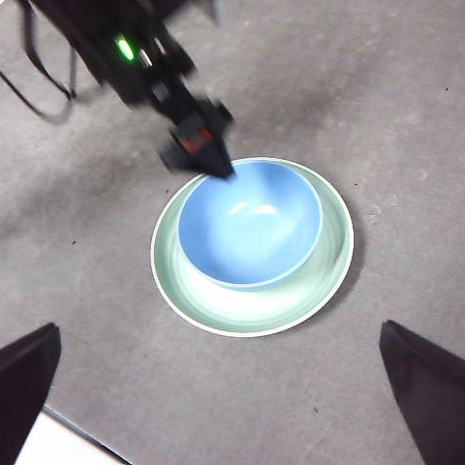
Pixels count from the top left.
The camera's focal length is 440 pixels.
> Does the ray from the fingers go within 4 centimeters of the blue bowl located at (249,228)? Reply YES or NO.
NO.
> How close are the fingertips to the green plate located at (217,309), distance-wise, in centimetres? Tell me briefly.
roughly 30.5 centimeters
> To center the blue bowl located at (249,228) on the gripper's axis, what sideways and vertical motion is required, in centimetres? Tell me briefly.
It's 3.1 centimeters to the right and 9.3 centimeters down.
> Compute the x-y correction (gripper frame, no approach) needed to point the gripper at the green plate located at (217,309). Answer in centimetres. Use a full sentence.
Move the gripper 0.3 centimeters to the left and 15.3 centimeters down.
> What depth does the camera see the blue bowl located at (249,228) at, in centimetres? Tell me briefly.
The depth is 46.3 centimeters.
